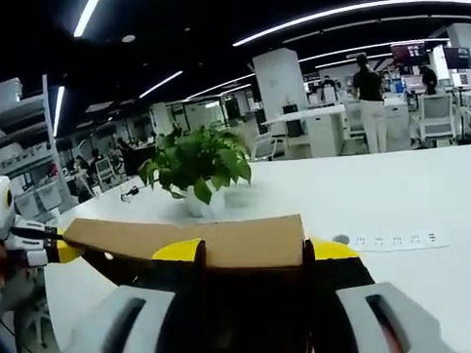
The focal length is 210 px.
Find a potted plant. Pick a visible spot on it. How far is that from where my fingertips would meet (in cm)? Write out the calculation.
Where the fingertips would meet: pixel (270, 235), depth: about 12.8 cm
Potted plant: pixel (197, 164), depth: about 57.3 cm
Forward = object depth - fingertip depth = 57.3 - 12.8 = 44.5 cm
Right of the fingertips: about -17.1 cm
Down from the fingertips: about -1.9 cm
Total distance = sqrt(forward^2 + right^2 + down^2) = sqrt(44.5^2 + (-17.1)^2 + (-1.9)^2) = 47.7 cm
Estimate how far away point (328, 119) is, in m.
2.90
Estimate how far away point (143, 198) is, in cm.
98.2
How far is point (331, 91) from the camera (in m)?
4.88
